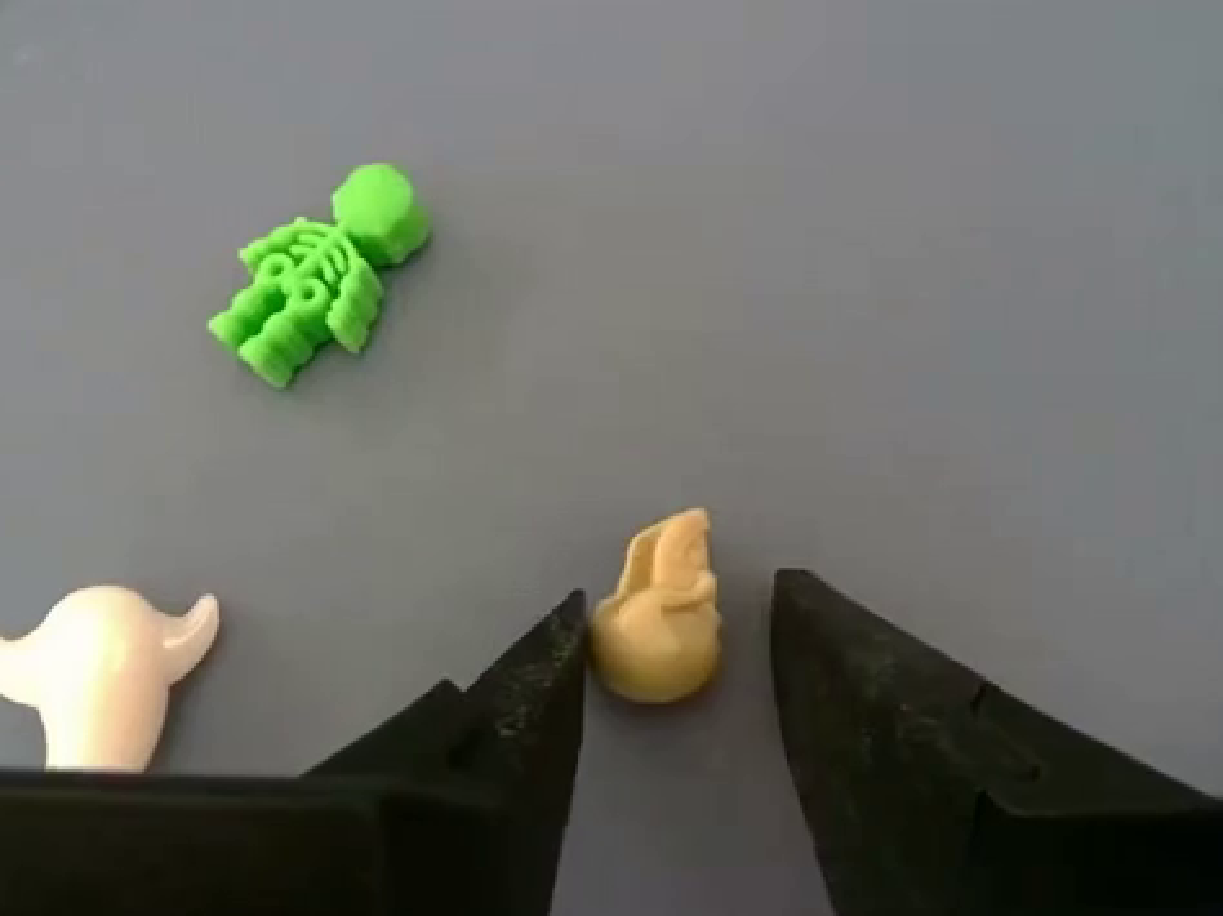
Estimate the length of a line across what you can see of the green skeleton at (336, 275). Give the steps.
Real size ~ 3.3 cm
Opposite edges: (228, 349), (424, 215)
Size in the image = sqrt((424 - 228)**2 + (349 - 215)**2) = 237 px
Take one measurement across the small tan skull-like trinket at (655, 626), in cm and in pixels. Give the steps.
Real size ~ 2.1 cm
Opposite edges: (643, 530), (665, 704)
Size in the image = sqrt((665 - 643)**2 + (704 - 530)**2) = 175 px
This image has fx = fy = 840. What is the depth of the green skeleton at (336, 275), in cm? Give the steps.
Distance from the camera = focal length * real size / size in the image = 840 * 3.3 / 237 = 11.7 cm
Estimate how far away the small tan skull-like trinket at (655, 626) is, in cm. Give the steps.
Distance from the camera = focal length * real size / size in the image = 840 * 2.1 / 175 = 10.1 cm
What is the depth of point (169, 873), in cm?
3.6
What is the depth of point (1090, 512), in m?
0.111
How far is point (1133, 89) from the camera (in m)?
0.129
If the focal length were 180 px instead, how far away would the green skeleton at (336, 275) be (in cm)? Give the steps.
Distance from the camera = focal length * real size / size in the image = 180 * 3.3 / 237 = 2.5 cm
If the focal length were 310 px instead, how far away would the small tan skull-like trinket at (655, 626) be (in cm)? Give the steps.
Distance from the camera = focal length * real size / size in the image = 310 * 2.1 / 175 = 3.7 cm
